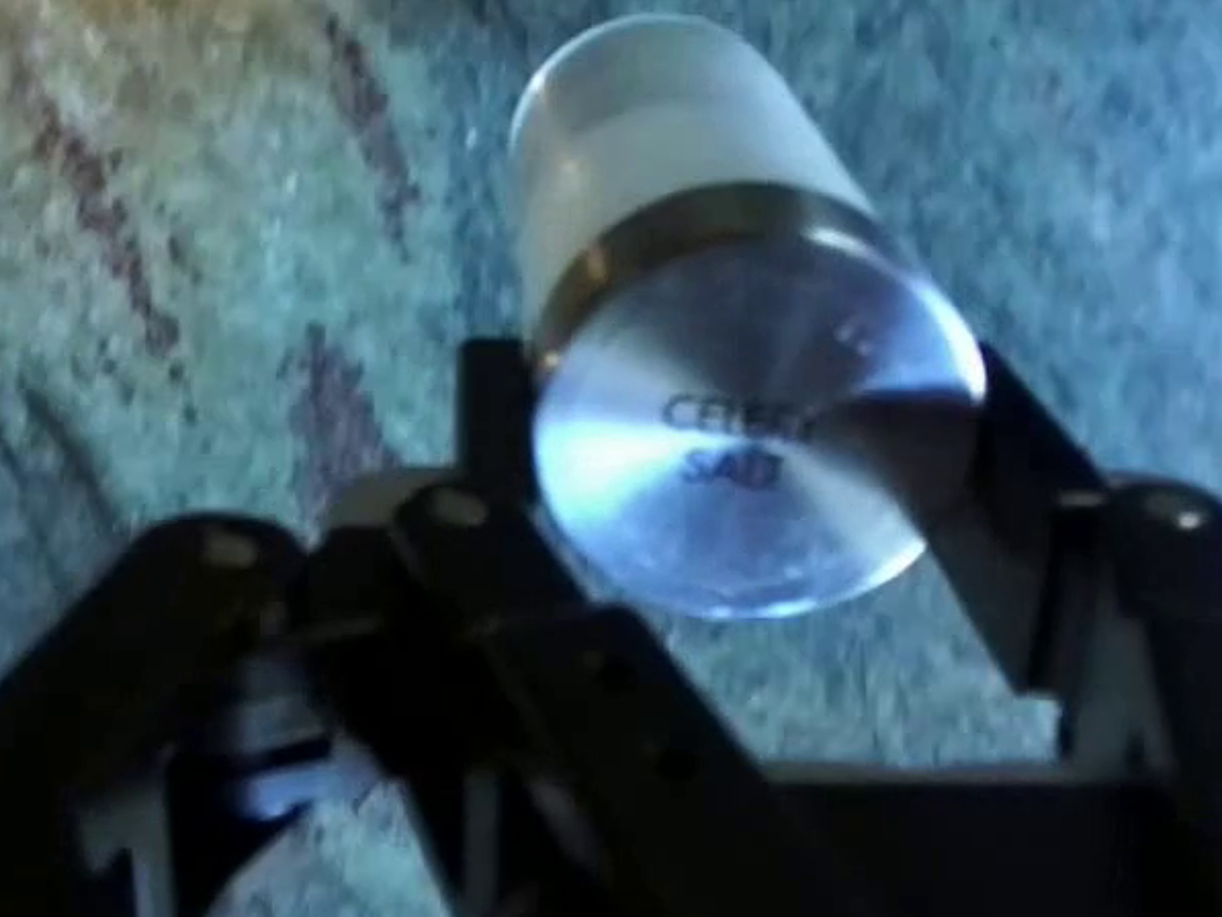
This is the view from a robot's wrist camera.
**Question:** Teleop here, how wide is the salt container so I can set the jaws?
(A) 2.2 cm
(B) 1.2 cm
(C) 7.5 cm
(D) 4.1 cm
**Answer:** D

